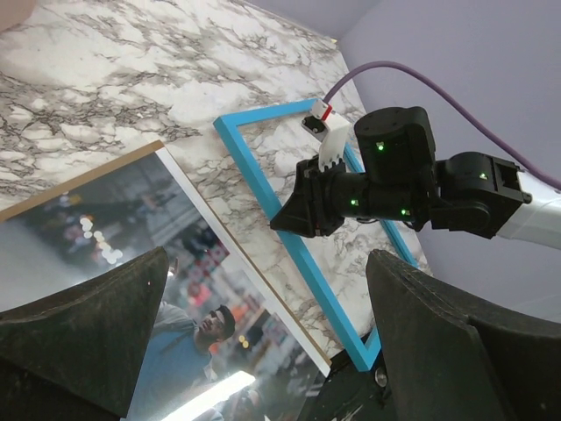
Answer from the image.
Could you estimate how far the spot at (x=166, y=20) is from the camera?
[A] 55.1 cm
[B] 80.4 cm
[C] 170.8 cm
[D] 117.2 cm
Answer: A
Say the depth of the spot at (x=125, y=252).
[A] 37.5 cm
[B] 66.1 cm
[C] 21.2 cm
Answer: A
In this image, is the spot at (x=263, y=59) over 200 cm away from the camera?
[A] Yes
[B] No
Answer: B
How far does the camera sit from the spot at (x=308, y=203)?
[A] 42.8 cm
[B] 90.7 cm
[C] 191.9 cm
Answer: A
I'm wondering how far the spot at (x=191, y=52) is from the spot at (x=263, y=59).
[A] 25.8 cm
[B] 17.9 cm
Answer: B
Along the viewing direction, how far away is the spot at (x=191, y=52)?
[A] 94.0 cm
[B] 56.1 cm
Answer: B
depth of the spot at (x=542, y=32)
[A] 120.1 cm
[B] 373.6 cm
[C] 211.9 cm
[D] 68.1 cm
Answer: D
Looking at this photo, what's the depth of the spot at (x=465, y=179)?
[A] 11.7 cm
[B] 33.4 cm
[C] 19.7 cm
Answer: B
